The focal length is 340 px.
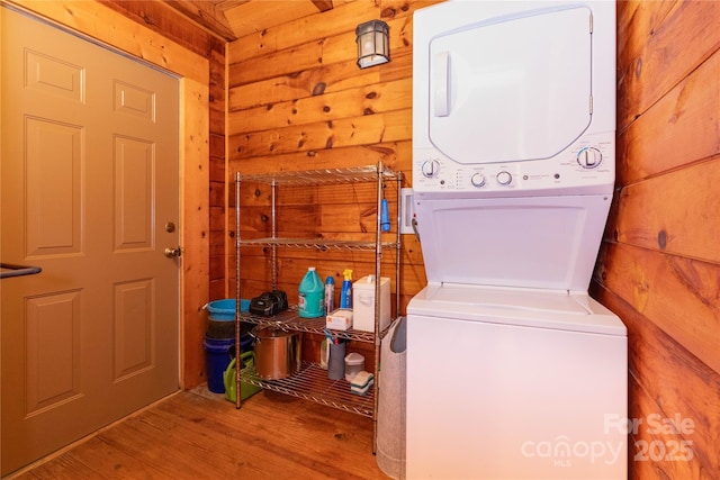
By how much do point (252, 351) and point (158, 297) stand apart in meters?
0.62

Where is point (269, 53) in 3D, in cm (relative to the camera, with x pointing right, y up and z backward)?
(-57, 118, -213)

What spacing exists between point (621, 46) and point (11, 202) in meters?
2.28

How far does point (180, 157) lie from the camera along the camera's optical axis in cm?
198

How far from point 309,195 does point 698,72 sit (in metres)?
1.68

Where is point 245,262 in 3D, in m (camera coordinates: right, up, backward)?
(-0.76, -0.15, -2.25)

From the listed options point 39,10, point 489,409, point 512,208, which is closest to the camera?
point 489,409

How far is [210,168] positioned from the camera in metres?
2.19

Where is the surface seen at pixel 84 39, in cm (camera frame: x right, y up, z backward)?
(-126, 92, -155)

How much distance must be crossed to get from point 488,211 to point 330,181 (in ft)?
3.40

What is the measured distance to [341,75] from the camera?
191cm

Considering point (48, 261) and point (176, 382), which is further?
point (176, 382)

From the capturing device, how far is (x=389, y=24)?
1.78m

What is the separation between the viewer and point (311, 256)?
79.9 inches

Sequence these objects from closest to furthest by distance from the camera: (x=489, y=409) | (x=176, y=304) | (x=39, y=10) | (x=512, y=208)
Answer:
(x=489, y=409), (x=512, y=208), (x=39, y=10), (x=176, y=304)

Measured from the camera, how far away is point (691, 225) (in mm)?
640

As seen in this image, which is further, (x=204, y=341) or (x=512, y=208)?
(x=204, y=341)

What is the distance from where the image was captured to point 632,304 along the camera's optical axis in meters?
0.92

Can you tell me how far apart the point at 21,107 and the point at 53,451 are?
4.82ft

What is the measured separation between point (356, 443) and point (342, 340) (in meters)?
0.50

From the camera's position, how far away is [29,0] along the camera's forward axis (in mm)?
1354

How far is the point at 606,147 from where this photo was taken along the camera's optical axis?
3.18 feet
